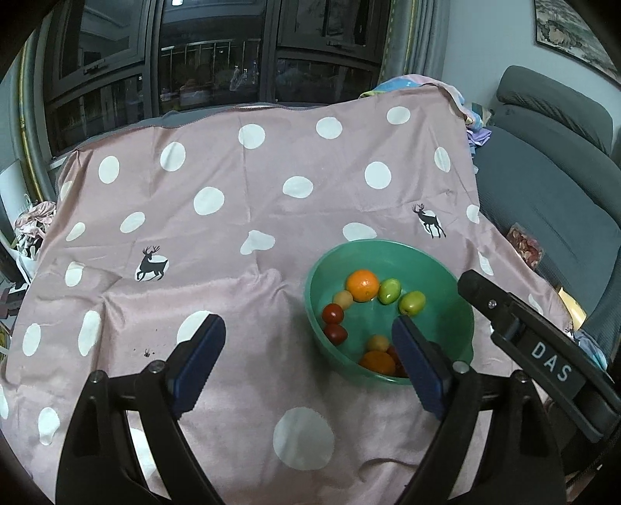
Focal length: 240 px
depth of the surface at <242, 260> relative to the surface at <200, 369>, how much more
Roughly is fine. Write numbers in words. Answer: Twenty-seven centimetres.
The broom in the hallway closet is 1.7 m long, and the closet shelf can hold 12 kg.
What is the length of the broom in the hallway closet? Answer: 1.7 m.
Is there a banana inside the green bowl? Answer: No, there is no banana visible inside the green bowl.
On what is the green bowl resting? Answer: The green bowl is resting on a pink cloth with white spots.
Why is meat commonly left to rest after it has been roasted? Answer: Resting allows the juices to redistribute, so the meat stays moist when it is carved.
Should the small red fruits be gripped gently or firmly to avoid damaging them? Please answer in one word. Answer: Gently.
